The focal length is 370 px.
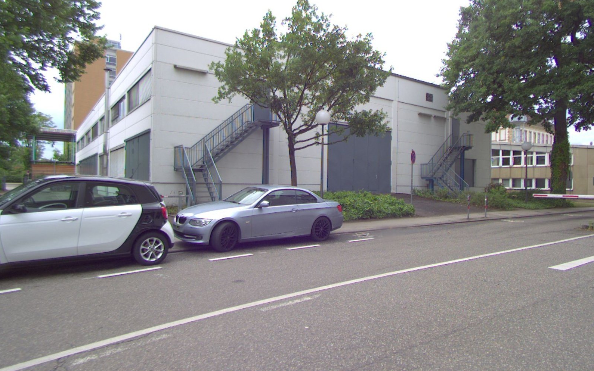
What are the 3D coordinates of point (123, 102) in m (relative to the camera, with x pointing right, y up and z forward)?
(-10.19, 4.66, 21.40)

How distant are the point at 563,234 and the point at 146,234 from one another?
10793mm

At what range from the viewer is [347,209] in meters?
14.0

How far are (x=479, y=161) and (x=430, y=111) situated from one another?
25.1 feet

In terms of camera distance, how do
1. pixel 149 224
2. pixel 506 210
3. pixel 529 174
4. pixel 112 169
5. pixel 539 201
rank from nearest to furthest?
1. pixel 149 224
2. pixel 506 210
3. pixel 539 201
4. pixel 112 169
5. pixel 529 174

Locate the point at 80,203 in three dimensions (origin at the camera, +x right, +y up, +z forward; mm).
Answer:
(-3559, -291, 6032)

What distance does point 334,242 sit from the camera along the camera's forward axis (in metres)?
8.89

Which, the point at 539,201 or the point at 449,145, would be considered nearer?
the point at 539,201

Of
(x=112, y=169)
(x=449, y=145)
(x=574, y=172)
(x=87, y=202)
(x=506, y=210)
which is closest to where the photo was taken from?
(x=87, y=202)

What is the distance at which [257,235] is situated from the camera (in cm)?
855

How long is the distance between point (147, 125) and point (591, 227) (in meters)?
17.3

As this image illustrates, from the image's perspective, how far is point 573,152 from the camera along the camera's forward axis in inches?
1510

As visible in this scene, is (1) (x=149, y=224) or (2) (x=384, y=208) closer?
(1) (x=149, y=224)

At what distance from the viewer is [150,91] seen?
16183mm

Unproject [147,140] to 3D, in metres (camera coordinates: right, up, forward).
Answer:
(-6.76, 1.95, 16.51)

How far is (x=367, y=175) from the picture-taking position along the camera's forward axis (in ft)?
80.6

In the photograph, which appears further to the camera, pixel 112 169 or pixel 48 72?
pixel 112 169

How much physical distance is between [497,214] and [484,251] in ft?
34.0

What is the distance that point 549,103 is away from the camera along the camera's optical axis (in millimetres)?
20588

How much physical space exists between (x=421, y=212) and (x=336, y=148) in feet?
26.4

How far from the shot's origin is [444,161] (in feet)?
87.2

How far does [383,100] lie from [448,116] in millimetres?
7332

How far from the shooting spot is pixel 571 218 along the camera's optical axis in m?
15.0
